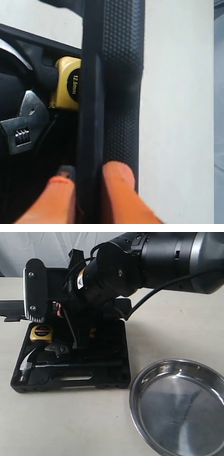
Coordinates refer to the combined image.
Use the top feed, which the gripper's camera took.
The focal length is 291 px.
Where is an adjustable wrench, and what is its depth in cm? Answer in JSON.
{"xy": [26, 130], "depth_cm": 27.0}
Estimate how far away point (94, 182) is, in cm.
10.7
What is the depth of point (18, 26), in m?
0.319
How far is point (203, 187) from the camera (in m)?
0.496
